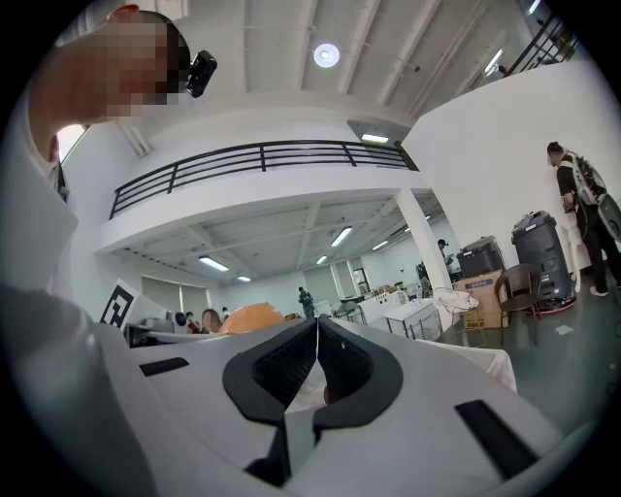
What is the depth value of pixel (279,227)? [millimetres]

I'd say 2794mm.

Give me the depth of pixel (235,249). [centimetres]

It's about 315cm away.

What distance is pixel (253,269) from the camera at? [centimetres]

It's roughly 496cm from the lens.

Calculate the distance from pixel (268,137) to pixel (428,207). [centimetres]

That's roughly 481cm.

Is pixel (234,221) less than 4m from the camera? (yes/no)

Yes

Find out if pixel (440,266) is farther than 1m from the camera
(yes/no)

Yes

